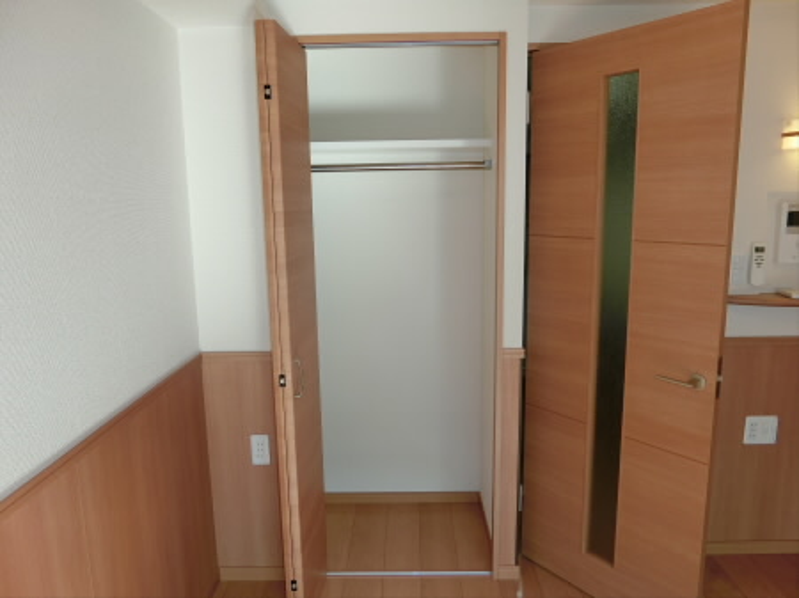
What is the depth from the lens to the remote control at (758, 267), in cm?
211.8
